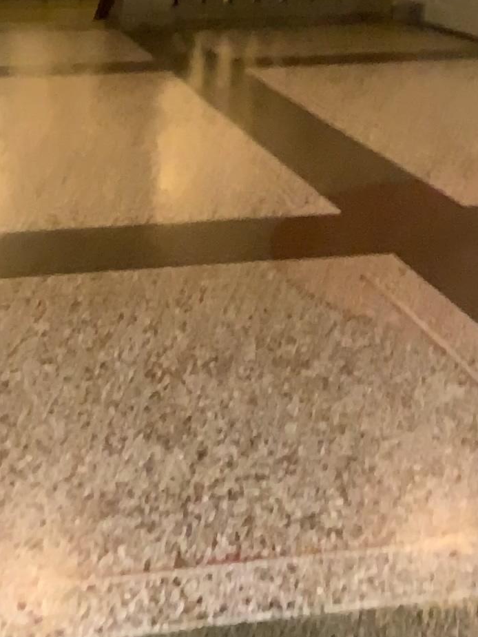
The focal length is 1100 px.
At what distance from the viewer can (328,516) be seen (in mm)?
2497

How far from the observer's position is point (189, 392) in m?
3.06

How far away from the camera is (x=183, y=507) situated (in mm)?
2519

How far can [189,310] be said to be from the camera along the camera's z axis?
363 cm

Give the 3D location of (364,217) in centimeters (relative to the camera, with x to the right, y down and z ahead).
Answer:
(51, -42, 460)

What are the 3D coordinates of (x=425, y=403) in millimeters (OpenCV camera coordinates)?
(503, 229, 3049)

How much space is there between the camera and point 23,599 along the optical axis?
85.9 inches

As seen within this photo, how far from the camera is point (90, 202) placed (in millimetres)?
4763

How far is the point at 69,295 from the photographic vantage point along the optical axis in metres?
3.73

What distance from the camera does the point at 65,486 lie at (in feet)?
8.46

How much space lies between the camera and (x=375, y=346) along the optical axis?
3.40m
